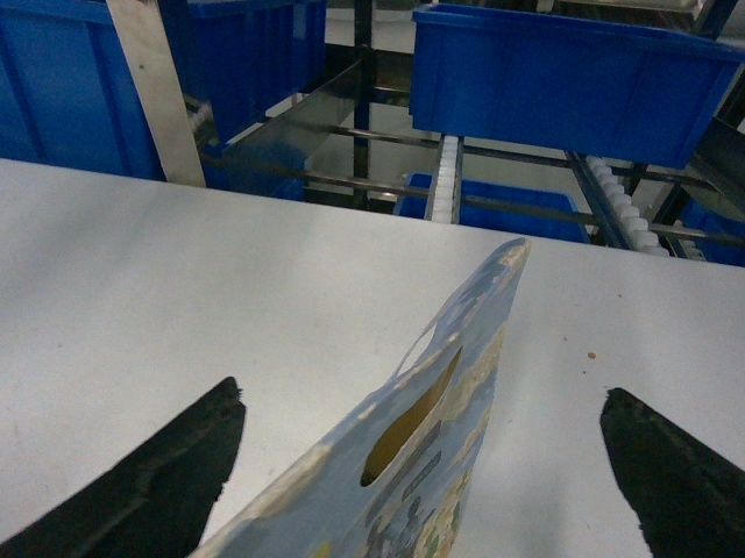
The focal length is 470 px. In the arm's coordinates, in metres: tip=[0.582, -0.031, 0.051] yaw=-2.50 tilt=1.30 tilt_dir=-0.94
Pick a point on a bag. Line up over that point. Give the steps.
Bag: at (431, 465)
Where the gripper would land: (412, 454)
Offset right in the image ~ 0.008 m
Offset up in the image ~ 0.008 m (measured parallel to the ground, though from here the point appears below the landing spot)
Image right, in the arm's axes = (cos(yaw), sin(yaw)) = (cos(-2.50), sin(-2.50)) = (-0.801, -0.598)
Image up, in the arm's axes = (-sin(yaw), cos(yaw)) = (0.598, -0.801)
Move = offset right * image right + offset up * image up = 0.008 * (-0.801, -0.598) + 0.008 * (0.598, -0.801) = (-0.002, -0.011) m
New position = tip + move = (0.582, -0.031) + (-0.002, -0.011) = (0.580, -0.042) m
Distance to move = sqrt((-0.002)**2 + (-0.011)**2) = 0.011 m
Lined up before the move (within 0.02 m)? 0.011 < 0.02, so yes
